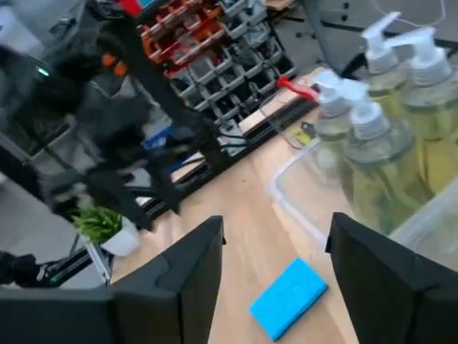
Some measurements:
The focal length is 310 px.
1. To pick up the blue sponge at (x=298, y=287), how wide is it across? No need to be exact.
roughly 0.06m
